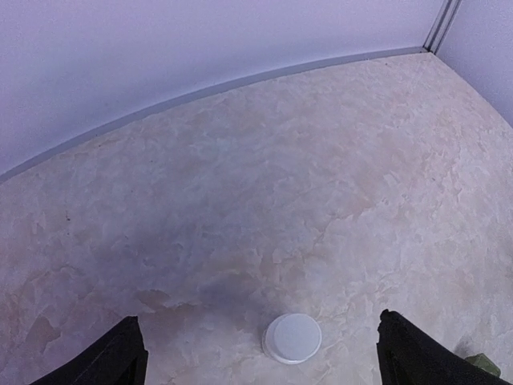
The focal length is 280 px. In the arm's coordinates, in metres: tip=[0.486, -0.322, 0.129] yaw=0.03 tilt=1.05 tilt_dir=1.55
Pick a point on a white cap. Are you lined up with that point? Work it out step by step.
White cap: pixel (292, 337)
Going straight down, the gripper lands at: (247, 348)
Offset right in the picture ≈ 0.023 m
Offset up in the picture ≈ 0.002 m
Picture right, in the arm's axes = (cos(yaw), sin(yaw)) = (cos(0.03), sin(0.03)) = (1.000, 0.030)
Picture up, in the arm's axes = (-sin(yaw), cos(yaw)) = (-0.030, 1.000)
Move = offset right · picture right + offset up · picture up = 0.023 · (1.000, 0.030) + 0.002 · (-0.030, 1.000) = (0.023, 0.003) m
Target = tip + move = (0.486, -0.322) + (0.023, 0.003) = (0.509, -0.319) m
Length of the move = √(0.023² + 0.003²) = 0.023 m
Lined up (within 0.02 m)? 0.023 ≥ 0.02, so no
